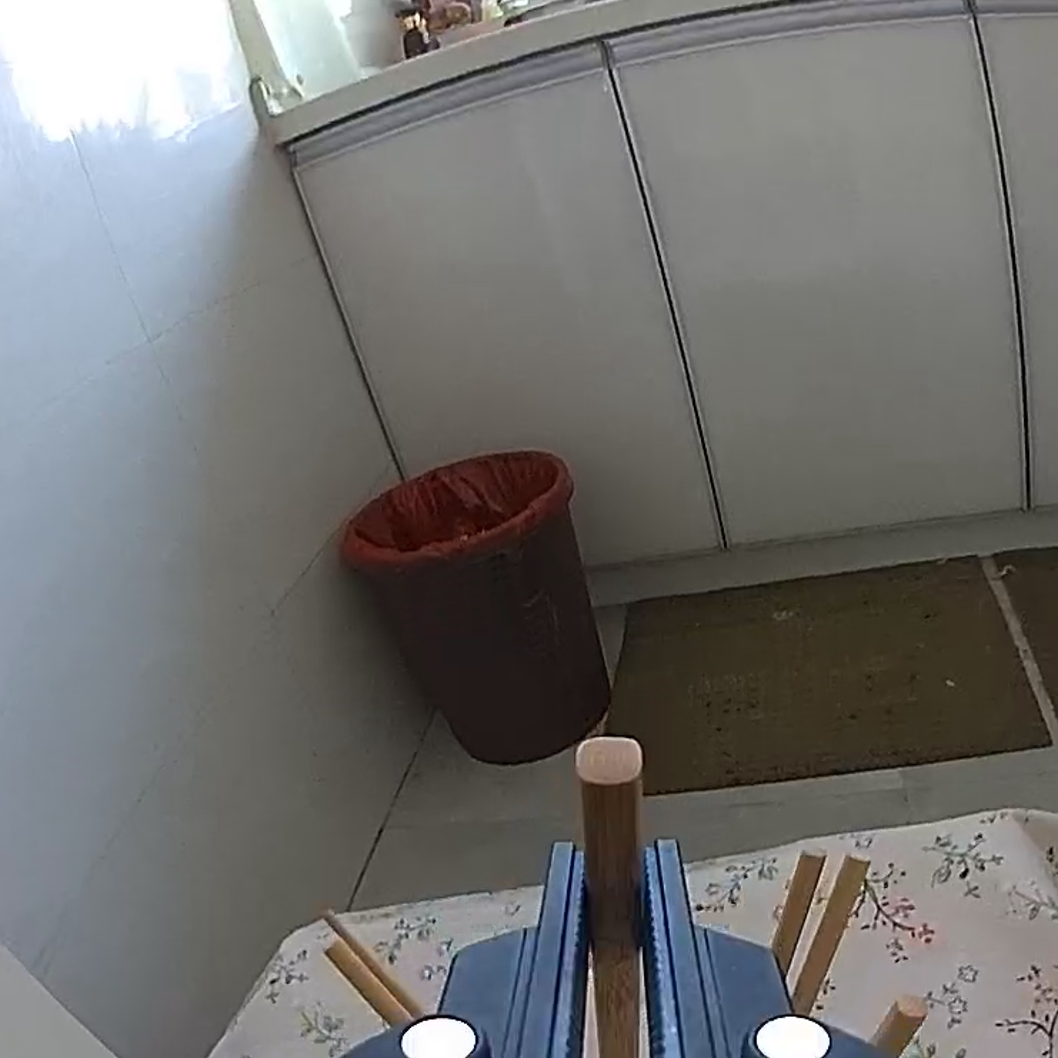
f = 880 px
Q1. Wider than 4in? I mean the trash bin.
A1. yes

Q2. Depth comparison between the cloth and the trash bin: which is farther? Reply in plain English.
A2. Between the cloth and the trash bin, the object deeper in the scene is the trash bin.

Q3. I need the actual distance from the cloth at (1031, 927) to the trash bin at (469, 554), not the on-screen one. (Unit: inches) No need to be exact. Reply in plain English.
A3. The actual distance between the cloth at (1031, 927) and the trash bin at (469, 554) is close to 25in.

